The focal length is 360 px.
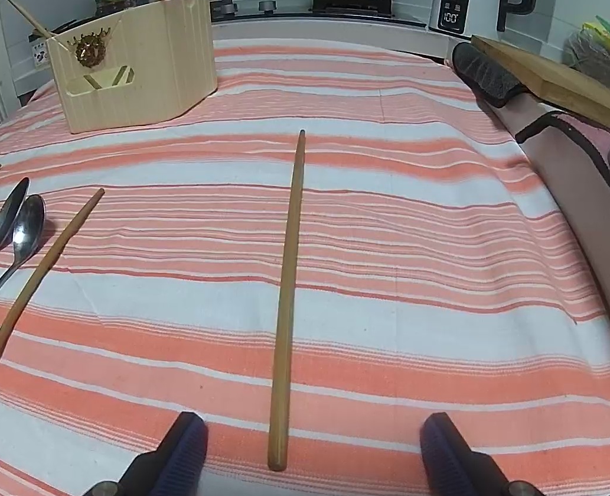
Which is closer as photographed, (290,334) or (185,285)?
(290,334)

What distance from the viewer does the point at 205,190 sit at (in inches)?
8.63

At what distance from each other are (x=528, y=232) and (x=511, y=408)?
0.361 ft

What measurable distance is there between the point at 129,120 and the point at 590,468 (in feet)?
1.392

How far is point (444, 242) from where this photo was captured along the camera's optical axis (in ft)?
0.579

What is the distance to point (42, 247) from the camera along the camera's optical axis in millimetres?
189

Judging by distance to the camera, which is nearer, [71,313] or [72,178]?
[71,313]

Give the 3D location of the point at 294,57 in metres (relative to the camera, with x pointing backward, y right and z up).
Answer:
(-0.512, -0.017, 0.301)

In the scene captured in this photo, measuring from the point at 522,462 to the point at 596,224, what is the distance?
0.128 m

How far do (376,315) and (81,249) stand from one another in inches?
6.59

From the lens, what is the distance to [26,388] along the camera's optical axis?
0.117 meters

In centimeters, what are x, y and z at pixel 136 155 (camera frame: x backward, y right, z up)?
(-27.1, -13.7, 8.2)

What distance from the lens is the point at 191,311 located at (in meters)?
0.147

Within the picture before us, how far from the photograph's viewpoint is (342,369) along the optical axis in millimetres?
125

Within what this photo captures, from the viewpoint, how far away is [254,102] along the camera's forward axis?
1.117 ft

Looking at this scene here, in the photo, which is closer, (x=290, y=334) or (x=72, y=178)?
(x=290, y=334)

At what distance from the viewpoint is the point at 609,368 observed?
10.7 cm
